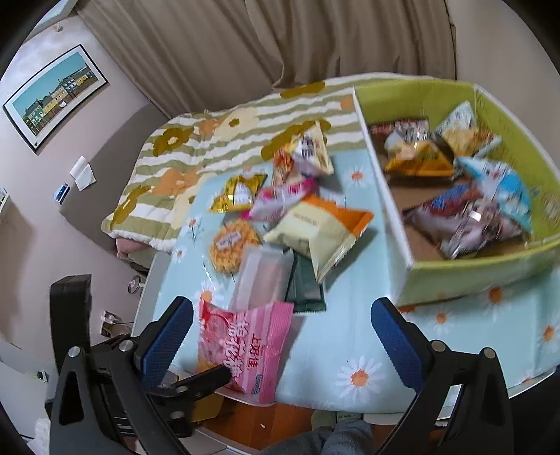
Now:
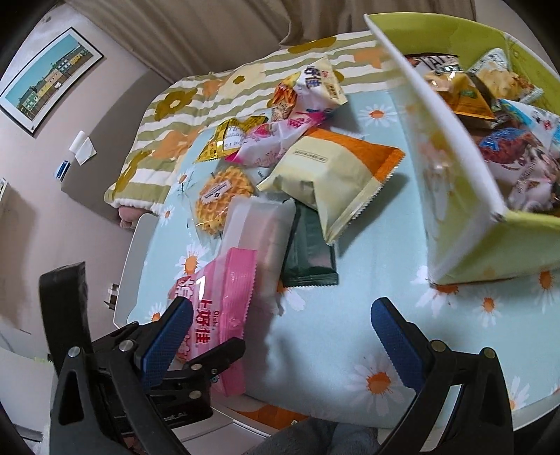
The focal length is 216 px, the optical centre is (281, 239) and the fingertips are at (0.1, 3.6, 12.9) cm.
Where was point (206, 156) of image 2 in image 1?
[218, 208]
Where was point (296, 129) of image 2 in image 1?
[295, 195]
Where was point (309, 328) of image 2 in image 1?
[306, 342]
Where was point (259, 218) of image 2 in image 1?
[267, 265]
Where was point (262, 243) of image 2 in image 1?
[270, 283]
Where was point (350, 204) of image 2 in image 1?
[334, 253]
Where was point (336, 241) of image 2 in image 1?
[324, 280]
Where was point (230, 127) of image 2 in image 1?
[238, 184]
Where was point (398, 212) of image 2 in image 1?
[369, 256]
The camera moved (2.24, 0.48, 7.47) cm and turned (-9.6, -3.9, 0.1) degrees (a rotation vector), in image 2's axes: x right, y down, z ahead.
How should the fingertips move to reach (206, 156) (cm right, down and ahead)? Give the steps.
Match in image 1: (218, 208)
Lens distortion: too large to triangulate
Estimated depth ≈ 28.0 cm
Right of the camera ≈ -10.8 cm
Down from the camera ≈ -11.9 cm
Offset = (right, down, depth) - fingertips = (-10.8, -11.9, 28.0) - (0.1, 3.6, 12.9) = (-10.9, -15.5, 15.1) cm
Between the fingers? no
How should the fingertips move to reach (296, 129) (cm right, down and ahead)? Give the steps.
Match in image 1: (295, 195)
Lens distortion: too large to triangulate
Estimated depth ≈ 19.4 cm
Right of the camera ≈ 1.5 cm
Down from the camera ≈ -11.0 cm
Offset = (right, down, depth) - fingertips = (1.5, -11.0, 19.4) - (0.1, 3.6, 12.9) = (1.4, -14.6, 6.5) cm
Between the fingers? no
